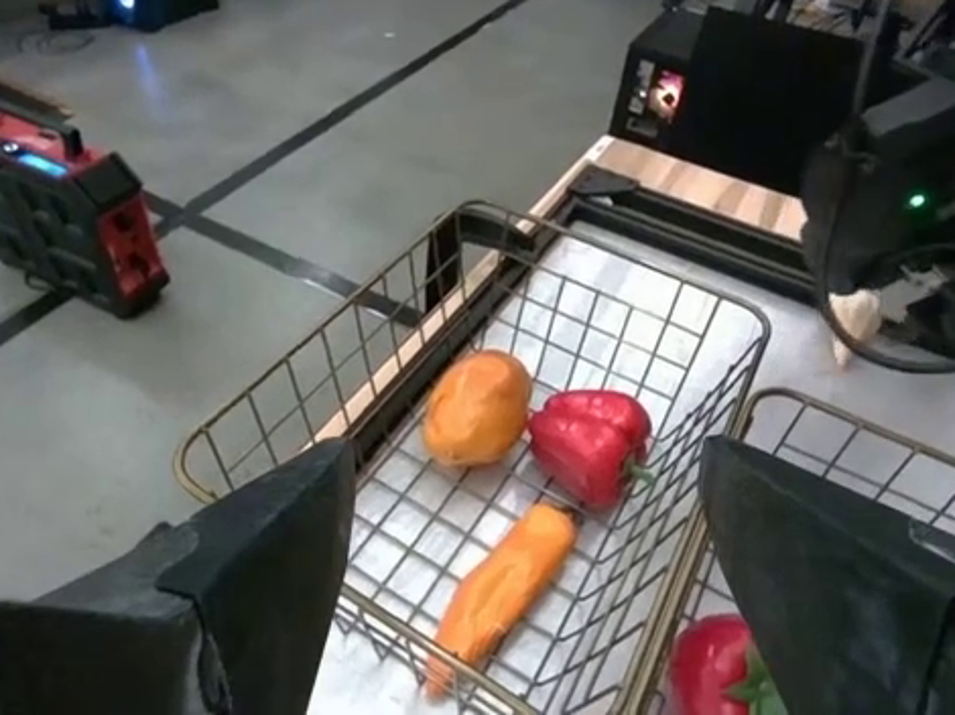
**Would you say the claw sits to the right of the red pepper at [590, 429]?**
no

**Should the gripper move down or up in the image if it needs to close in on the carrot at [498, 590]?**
down

